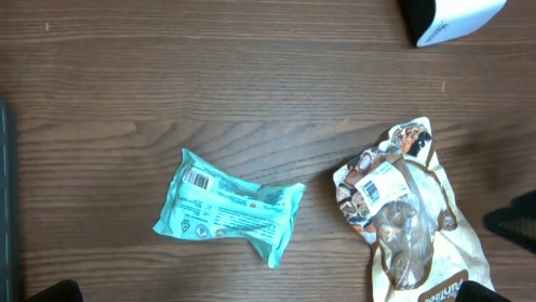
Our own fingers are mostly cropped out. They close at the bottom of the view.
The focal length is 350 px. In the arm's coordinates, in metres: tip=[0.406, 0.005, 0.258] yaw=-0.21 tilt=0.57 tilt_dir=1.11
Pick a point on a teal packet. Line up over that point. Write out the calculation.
Teal packet: at (219, 207)
Going straight down, the gripper lands at: (221, 236)
Offset right in the picture ≈ -0.002 m
Offset up in the picture ≈ 0.027 m
Picture right, in the arm's axes = (cos(yaw), sin(yaw)) = (cos(-0.21), sin(-0.21)) = (0.978, -0.208)
Picture up, in the arm's axes = (-sin(yaw), cos(yaw)) = (0.208, 0.978)
Move = offset right × picture right + offset up × picture up = -0.002 × (0.978, -0.208) + 0.027 × (0.208, 0.978) = (0.004, 0.027) m
Target = tip + move = (0.406, 0.005) + (0.004, 0.027) = (0.410, 0.032) m
Distance to move = √(0.004² + 0.027²) = 0.027 m
Lined up to begin with (within 0.02 m)? 0.027 ≥ 0.02, so no
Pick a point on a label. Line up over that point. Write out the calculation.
Label: at (383, 186)
Going straight down, the gripper lands at: (221, 236)
Offset right in the picture ≈ 0.157 m
Offset up in the picture ≈ 0.049 m
Picture right, in the arm's axes = (cos(yaw), sin(yaw)) = (cos(-0.21), sin(-0.21)) = (0.978, -0.208)
Picture up, in the arm's axes = (-sin(yaw), cos(yaw)) = (0.208, 0.978)
Move = offset right × picture right + offset up × picture up = 0.157 × (0.978, -0.208) + 0.049 × (0.208, 0.978) = (0.164, 0.015) m
Target = tip + move = (0.406, 0.005) + (0.164, 0.015) = (0.570, 0.020) m
Distance to move = √(0.164² + 0.015²) = 0.165 m
Lined up to begin with (within 0.02 m)? 0.165 ≥ 0.02, so no
